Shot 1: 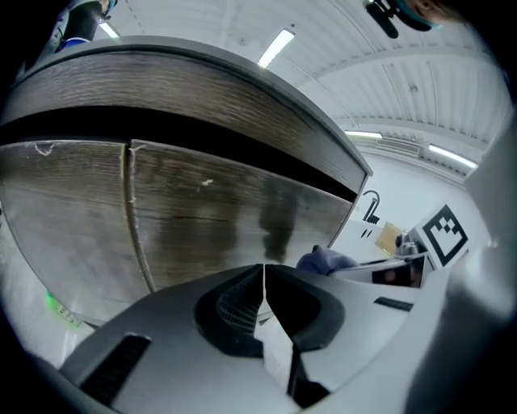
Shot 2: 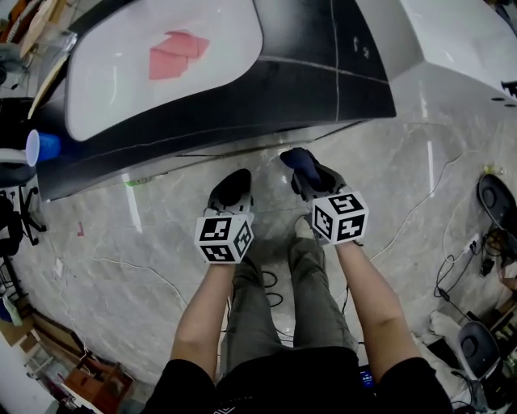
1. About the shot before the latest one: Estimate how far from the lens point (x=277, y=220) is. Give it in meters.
0.167 metres.
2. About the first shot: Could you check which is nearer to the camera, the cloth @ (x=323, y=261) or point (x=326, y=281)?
Point (x=326, y=281).
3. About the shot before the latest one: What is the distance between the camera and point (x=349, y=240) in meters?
0.887 metres.
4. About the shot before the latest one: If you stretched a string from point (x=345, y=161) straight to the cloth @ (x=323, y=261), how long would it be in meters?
0.160 metres.
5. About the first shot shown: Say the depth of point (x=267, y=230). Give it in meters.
0.168 metres.
